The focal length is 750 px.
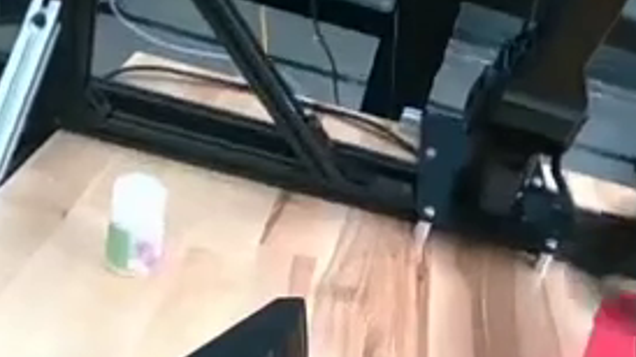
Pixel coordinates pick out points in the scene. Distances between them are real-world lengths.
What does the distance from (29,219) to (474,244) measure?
1.106 ft

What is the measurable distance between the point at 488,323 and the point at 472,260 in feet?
0.25

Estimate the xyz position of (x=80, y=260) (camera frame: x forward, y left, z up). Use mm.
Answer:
(506, 151, -53)

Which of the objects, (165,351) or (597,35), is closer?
(165,351)

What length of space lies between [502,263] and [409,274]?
0.09 meters

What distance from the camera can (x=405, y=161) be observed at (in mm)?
672

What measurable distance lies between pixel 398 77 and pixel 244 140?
1.335ft

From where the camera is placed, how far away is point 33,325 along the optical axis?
0.45 m

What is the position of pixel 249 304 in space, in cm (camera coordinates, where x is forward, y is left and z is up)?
(50.0, 4.3, -8.3)

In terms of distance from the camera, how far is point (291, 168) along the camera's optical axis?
2.080 ft

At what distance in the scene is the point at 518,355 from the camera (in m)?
0.51

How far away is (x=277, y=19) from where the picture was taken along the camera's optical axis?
38.60 inches

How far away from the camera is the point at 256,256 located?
0.55m

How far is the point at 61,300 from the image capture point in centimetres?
47.1

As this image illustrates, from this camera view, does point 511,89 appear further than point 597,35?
Yes

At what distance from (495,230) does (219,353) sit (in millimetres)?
552

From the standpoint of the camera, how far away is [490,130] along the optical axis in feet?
1.90

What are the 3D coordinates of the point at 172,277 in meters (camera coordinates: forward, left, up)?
(0.510, 0.093, -0.065)

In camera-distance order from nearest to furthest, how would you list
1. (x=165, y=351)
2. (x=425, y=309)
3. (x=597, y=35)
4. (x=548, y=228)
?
(x=165, y=351), (x=597, y=35), (x=425, y=309), (x=548, y=228)

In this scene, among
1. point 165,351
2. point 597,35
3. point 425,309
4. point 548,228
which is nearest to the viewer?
point 165,351

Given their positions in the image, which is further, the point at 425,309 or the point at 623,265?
the point at 623,265

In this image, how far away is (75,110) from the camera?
2.060 ft

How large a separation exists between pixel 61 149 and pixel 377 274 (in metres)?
0.26
